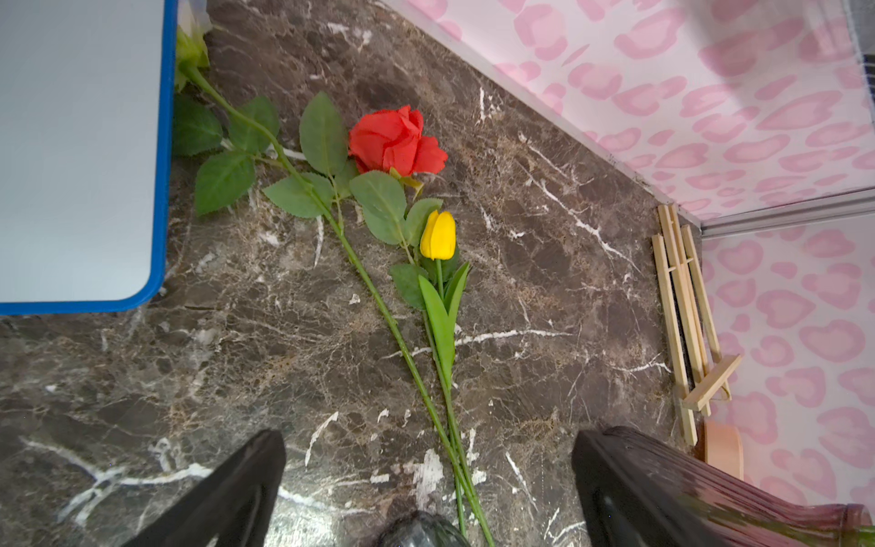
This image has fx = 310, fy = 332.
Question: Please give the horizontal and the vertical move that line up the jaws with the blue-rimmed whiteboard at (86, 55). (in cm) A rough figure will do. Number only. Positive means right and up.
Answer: -19, 11

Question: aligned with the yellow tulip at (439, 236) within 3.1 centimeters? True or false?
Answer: true

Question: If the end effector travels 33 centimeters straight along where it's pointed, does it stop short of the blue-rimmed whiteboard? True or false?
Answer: false

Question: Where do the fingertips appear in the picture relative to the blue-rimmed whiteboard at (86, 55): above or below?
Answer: below

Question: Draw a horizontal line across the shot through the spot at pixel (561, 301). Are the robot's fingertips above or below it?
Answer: below

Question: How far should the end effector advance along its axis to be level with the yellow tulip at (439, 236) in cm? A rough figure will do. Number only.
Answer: 21

